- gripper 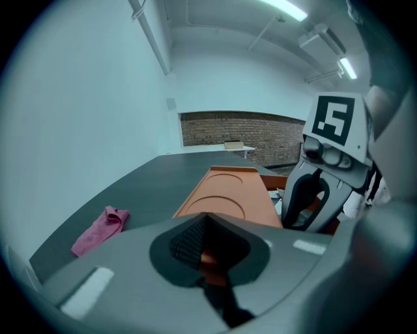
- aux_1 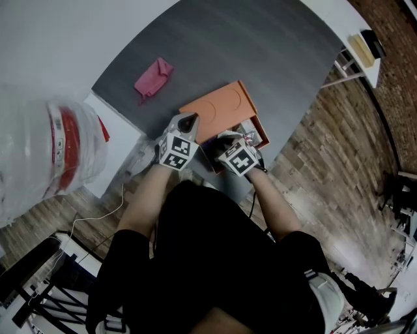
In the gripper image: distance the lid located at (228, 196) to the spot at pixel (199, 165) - 44.1cm
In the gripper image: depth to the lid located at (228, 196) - 15.9cm
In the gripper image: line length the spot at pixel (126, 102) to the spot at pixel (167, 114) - 98.8cm
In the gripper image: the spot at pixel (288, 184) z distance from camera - 13.5cm
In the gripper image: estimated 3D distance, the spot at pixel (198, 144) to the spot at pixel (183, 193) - 165.3cm
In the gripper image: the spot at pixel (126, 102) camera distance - 46.6cm
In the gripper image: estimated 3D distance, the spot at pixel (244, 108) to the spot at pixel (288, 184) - 198.6cm
